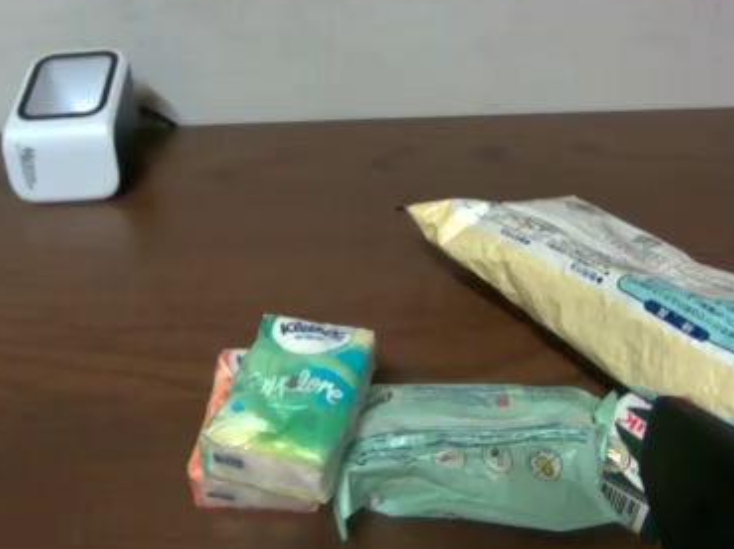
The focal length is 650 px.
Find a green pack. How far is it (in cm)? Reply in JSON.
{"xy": [275, 436], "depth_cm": 24.0}
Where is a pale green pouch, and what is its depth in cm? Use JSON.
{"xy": [478, 452], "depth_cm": 24.9}
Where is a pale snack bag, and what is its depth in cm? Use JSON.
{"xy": [695, 333], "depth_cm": 24.6}
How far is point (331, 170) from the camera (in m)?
0.529
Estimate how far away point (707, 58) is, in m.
0.566
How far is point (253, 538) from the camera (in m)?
0.260
